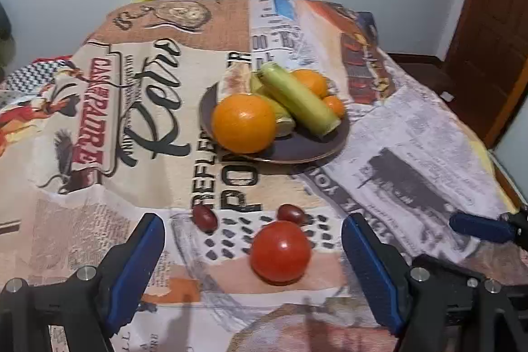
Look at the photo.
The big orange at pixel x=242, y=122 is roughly 2.5 inches across.
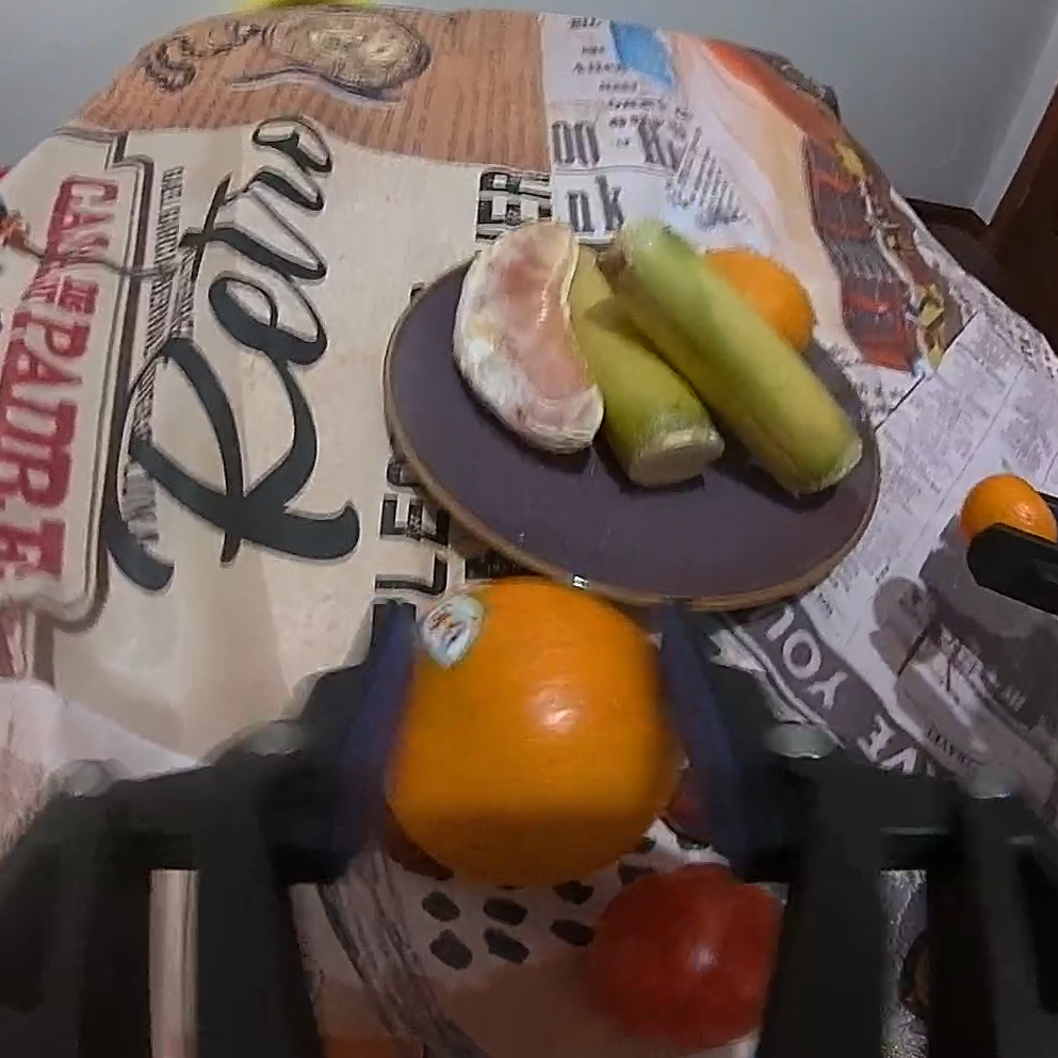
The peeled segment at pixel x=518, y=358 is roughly 1.7 inches across.
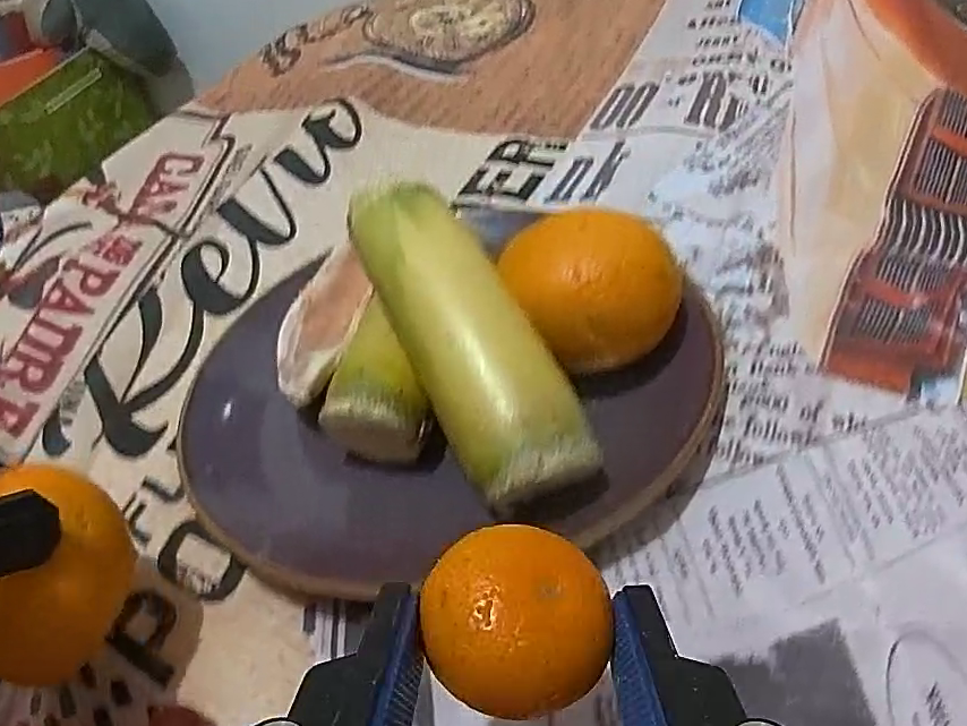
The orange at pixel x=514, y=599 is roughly 1.2 inches across.
